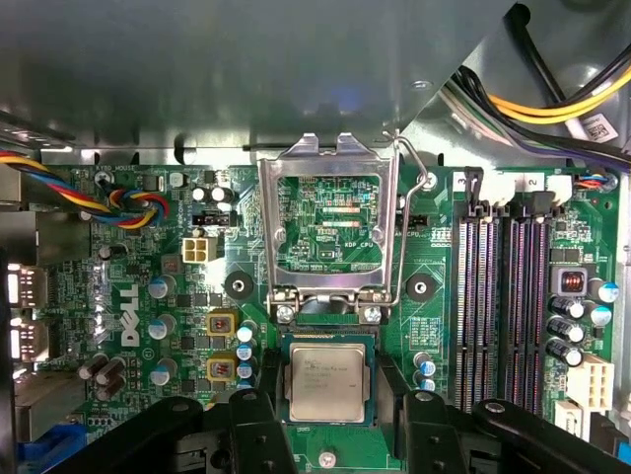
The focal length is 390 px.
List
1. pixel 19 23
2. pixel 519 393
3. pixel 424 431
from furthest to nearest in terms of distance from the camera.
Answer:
pixel 519 393
pixel 424 431
pixel 19 23

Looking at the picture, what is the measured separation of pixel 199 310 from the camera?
0.163m

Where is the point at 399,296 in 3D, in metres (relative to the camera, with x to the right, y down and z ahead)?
(0.035, 0.021, 0.160)

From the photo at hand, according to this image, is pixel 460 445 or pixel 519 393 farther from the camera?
pixel 519 393

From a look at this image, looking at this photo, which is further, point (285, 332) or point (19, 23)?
point (285, 332)

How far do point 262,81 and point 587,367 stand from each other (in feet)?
0.517

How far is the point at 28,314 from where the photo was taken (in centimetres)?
16.2

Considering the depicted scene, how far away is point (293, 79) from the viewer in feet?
0.285

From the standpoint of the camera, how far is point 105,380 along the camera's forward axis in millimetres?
153

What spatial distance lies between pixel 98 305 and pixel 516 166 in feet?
0.613

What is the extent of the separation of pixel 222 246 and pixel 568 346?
5.61 inches

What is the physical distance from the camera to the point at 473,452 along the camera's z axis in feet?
0.330

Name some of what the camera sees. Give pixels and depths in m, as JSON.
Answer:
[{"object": "motherboard", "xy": [434, 337], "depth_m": 0.161}, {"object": "black socket", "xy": [337, 319], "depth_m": 0.158}, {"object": "cpu", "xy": [325, 381], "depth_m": 0.156}]

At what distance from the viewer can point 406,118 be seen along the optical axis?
0.118 meters

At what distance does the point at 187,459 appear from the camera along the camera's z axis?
0.314ft

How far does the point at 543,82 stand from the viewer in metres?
0.162

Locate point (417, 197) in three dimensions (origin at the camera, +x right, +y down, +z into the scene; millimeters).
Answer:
(42, -19, 158)

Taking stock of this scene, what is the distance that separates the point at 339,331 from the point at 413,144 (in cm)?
8.4
